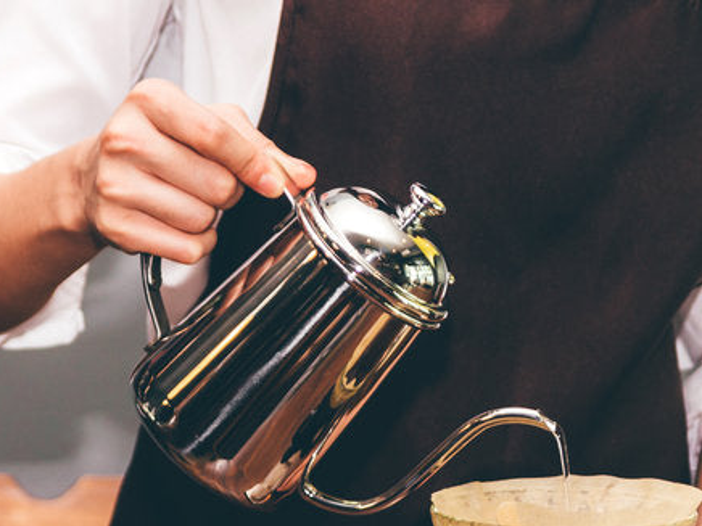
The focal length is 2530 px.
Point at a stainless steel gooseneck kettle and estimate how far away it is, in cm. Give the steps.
Pixel: (300, 349)
Edge pixels: (173, 459), (443, 211)
Size in pixels = √((443 − 173)² + (459 − 211)²) = 367 px
True size ≈ 19.0 cm
Depth = focal length × true size ÷ size in pixels = 2530 × 19.0 ÷ 367 = 131.0 cm
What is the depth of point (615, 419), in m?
1.639
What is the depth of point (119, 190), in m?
1.293
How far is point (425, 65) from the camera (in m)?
1.542
